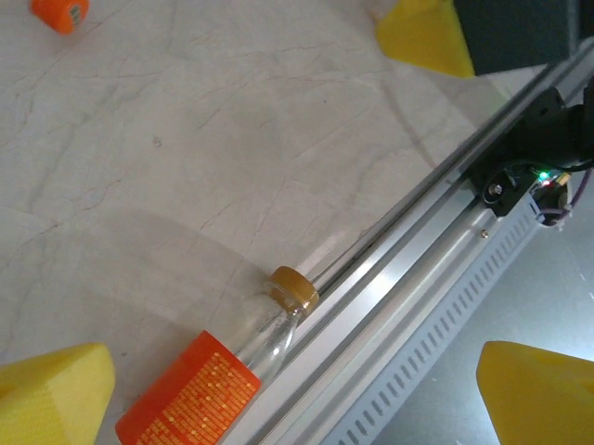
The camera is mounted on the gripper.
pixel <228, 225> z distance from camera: 28.7 centimeters
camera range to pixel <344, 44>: 34.5 centimeters
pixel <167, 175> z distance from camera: 27.1 centimeters
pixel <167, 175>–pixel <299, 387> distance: 20.1 centimeters
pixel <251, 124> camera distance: 30.1 centimeters
